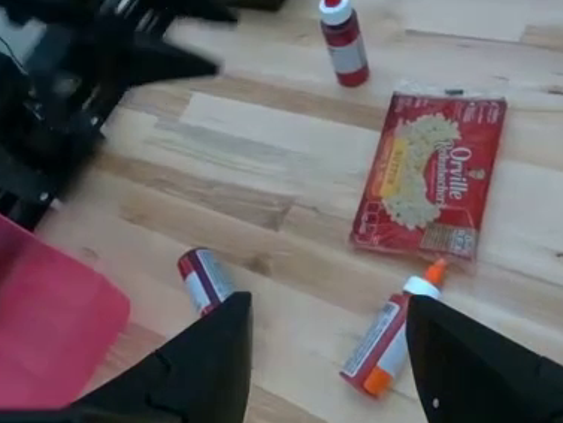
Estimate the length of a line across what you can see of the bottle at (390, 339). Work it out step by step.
True size ≈ 11.9 cm
Edges: (358, 389), (443, 260)
Size in pixels = √((443 - 358)² + (389 - 260)²) = 154 px
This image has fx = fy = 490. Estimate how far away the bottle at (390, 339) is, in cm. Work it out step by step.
Distance from the camera = focal length · true size / size in pixels = 490 · 11.9 / 154 = 37.9 cm
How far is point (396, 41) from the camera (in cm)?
51.9
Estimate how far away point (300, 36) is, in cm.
56.6
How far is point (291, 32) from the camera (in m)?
0.574
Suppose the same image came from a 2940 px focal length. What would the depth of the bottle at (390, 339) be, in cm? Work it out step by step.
Distance from the camera = focal length · true size / size in pixels = 2940 · 11.9 / 154 = 227.2 cm
